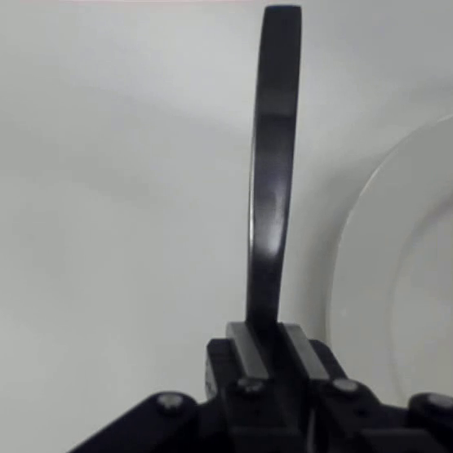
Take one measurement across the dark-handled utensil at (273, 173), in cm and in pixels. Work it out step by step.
Real span ≈ 1.1 cm
Edge pixels: (251, 172), (292, 175)
Span in the image = sqrt((292 - 251)^2 + (175 - 172)^2) = 41 px
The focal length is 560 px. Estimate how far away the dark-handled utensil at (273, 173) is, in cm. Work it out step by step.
Depth = focal length * real span / span in the image = 560 * 1.1 / 41 = 15.0 cm
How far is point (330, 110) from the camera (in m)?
0.303
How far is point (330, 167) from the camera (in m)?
0.296
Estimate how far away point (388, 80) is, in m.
0.318
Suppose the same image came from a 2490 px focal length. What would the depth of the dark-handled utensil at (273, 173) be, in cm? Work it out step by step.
Depth = focal length * real span / span in the image = 2490 * 1.1 / 41 = 66.8 cm
